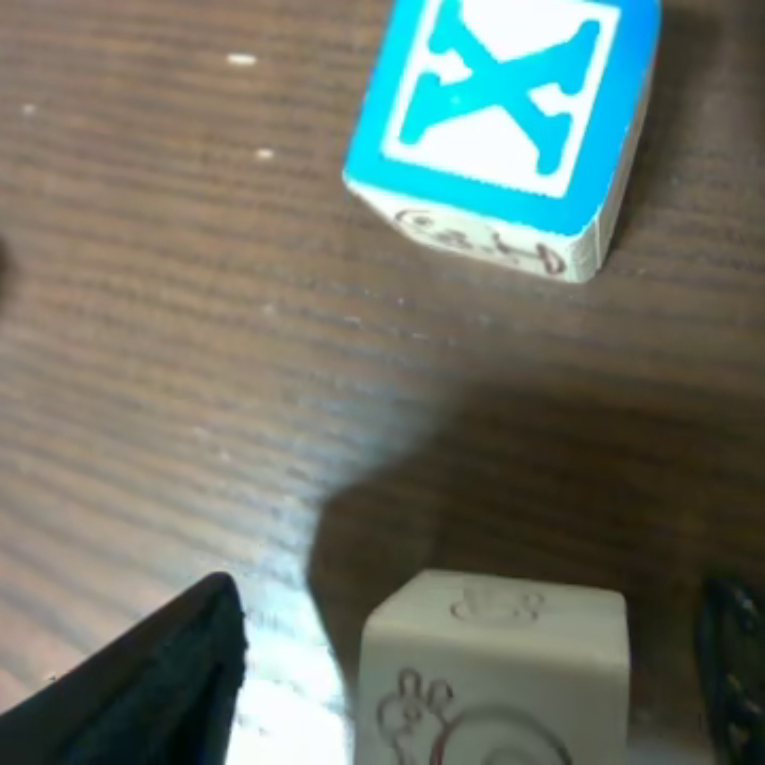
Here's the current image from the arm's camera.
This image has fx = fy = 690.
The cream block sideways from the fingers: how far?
Right: 5mm
